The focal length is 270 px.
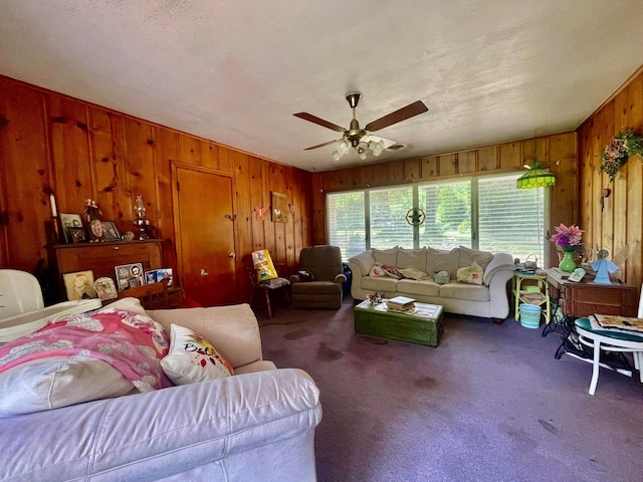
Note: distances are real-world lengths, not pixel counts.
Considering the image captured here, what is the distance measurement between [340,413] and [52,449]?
1625 mm

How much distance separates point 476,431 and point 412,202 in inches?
143

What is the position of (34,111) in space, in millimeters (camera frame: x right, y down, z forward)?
(-2309, -1039, 2176)

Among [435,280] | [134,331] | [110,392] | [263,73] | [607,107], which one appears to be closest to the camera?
[110,392]

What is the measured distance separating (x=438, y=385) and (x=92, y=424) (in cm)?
222

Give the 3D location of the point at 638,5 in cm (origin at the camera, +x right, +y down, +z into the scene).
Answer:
(175, -130, 149)

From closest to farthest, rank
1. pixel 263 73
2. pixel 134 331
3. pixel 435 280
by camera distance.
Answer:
pixel 134 331 → pixel 263 73 → pixel 435 280

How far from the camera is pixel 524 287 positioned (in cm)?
369

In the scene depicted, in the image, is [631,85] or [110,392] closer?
[110,392]

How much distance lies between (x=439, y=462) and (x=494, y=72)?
2.71 metres

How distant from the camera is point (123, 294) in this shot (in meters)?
2.35

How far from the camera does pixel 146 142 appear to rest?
9.63ft

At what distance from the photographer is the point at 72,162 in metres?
2.39

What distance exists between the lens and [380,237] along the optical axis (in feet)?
16.7

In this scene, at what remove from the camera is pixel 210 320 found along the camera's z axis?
1.62m

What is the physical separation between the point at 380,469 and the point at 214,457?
1.08 metres

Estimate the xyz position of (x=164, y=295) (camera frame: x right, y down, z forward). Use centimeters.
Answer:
(-156, 54, 269)

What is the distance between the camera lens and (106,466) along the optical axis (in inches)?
25.7

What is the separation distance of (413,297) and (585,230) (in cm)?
224

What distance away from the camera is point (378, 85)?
2275 millimetres

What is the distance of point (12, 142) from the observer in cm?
207

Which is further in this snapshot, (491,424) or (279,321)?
(279,321)

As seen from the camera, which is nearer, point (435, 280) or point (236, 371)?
point (236, 371)
